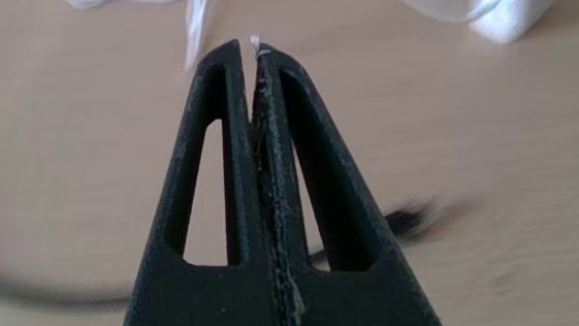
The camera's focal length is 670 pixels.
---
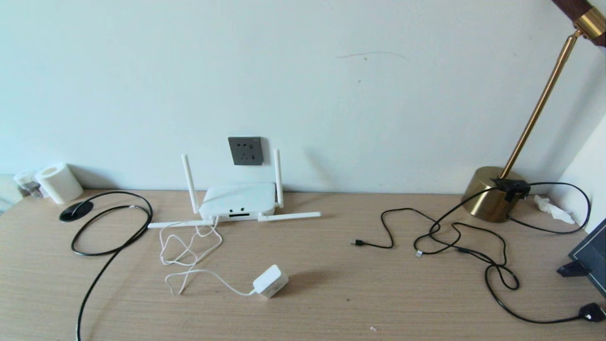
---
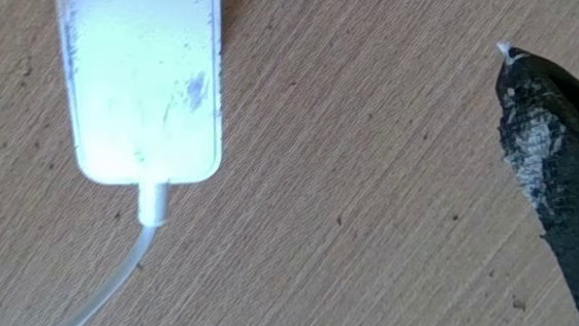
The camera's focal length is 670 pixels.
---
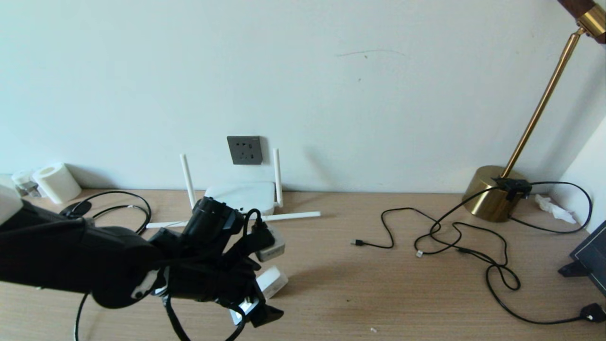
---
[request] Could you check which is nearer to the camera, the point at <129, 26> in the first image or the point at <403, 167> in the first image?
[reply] point at <403, 167> in the first image
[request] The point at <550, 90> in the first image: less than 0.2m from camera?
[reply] no
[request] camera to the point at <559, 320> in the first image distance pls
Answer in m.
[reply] 0.310
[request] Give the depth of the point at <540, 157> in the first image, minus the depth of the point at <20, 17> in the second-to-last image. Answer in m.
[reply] 0.192
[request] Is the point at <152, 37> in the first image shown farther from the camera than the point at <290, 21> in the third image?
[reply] yes
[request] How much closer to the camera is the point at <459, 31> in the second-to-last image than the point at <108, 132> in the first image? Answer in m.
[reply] 0.161
